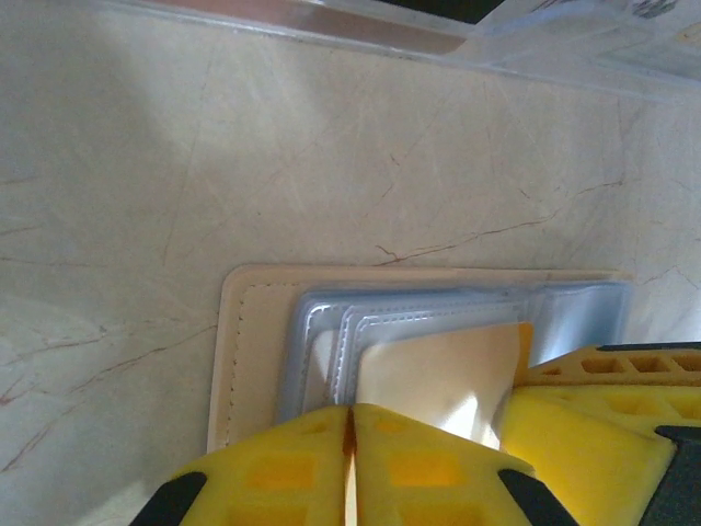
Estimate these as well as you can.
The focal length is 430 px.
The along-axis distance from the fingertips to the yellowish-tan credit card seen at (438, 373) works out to 2 centimeters.
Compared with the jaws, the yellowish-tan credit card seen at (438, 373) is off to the right.
